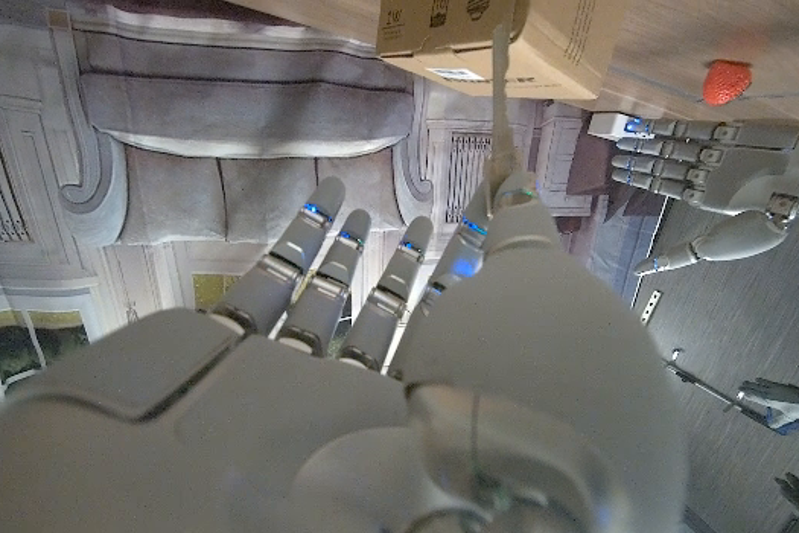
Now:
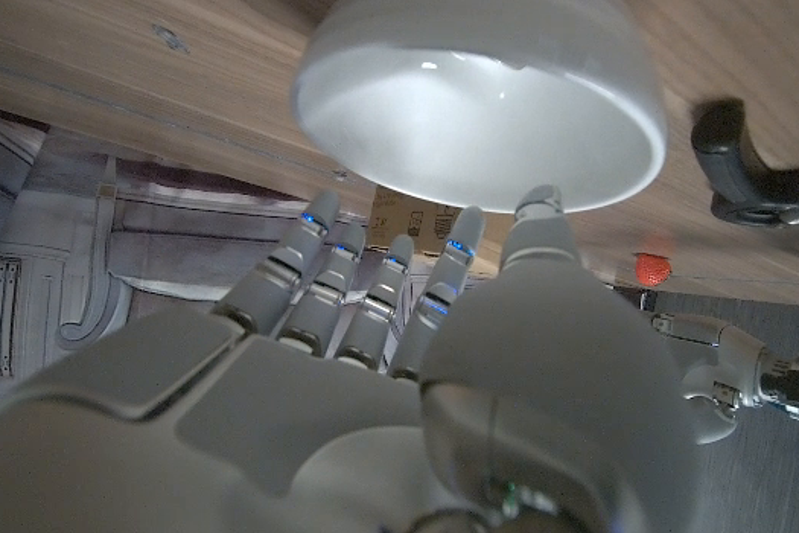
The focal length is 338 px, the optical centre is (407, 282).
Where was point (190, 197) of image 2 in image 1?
[160, 26]
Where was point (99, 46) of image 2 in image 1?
out of view
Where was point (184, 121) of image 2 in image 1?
out of view
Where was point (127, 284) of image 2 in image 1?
[116, 139]
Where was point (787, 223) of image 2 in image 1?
out of view
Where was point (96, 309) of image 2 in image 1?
[92, 169]
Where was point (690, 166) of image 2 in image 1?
out of view
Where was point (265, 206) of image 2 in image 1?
[251, 34]
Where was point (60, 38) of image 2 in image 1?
out of view
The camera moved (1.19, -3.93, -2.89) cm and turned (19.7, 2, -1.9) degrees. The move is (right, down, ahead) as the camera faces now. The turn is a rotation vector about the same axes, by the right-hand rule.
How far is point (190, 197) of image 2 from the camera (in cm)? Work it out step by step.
Same point in image 1: (160, 26)
Lens distortion: small, but non-square pixels can throw off triangulation
Depth ≈ 67.0 cm
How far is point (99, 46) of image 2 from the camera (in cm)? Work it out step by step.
Same point in image 1: out of view, so can't triangulate
Depth ≈ 25.8 cm
